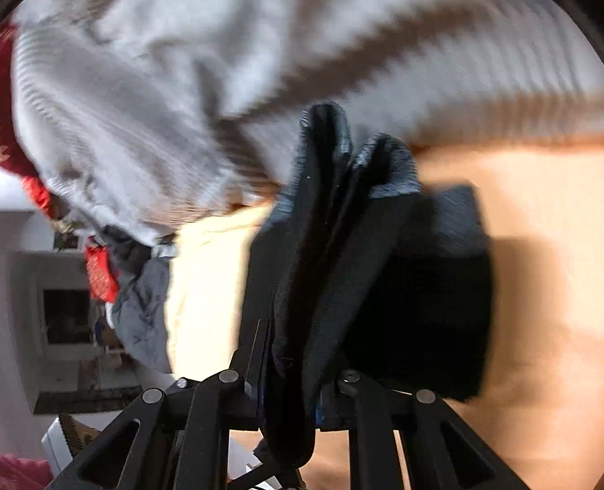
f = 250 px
Prompt: Is point (150, 205) further back in the scene than point (199, 104)? Write 1 for yes and 0 for no.
Response: 1

Prompt: Compute the depth of point (151, 315) in camera coordinates.
Response: Approximately 72.7 centimeters.

Prompt: Say whether point (243, 54) sits closer to the lens than point (112, 202) does. Write 1 for yes and 0 for no.
Response: 1

Prompt: I'm wondering how far point (133, 98) is from point (199, 104).
Response: Approximately 9.6 centimeters.

Prompt: Check whether the distance from the camera to point (282, 163) is below 70 centimeters. Write 1 for yes and 0 for no.
Response: 1

Prompt: Judge whether point (133, 98) lies more than 40 centimeters away from the camera. Write 1 for yes and 0 for no.
Response: 0

